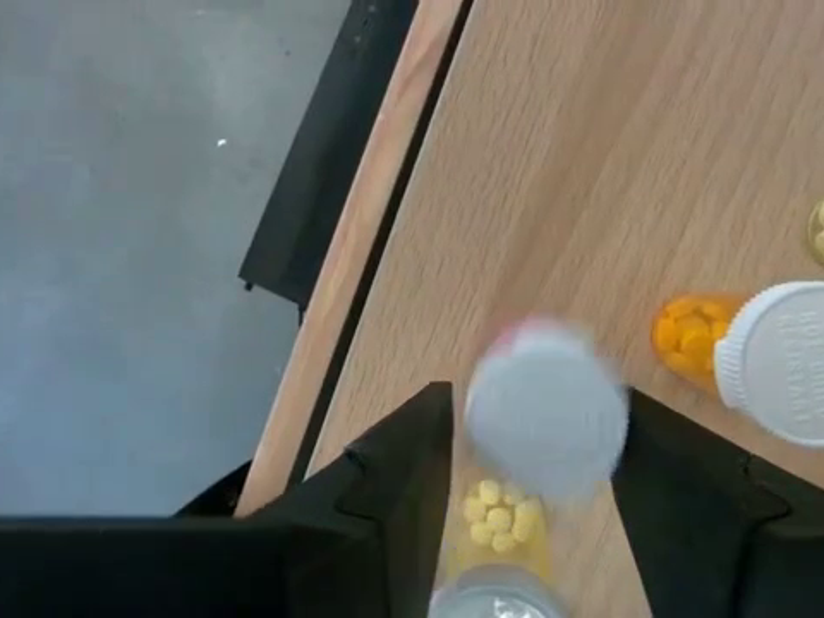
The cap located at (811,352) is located 4.8 centimetres from the end effector's fingertips.
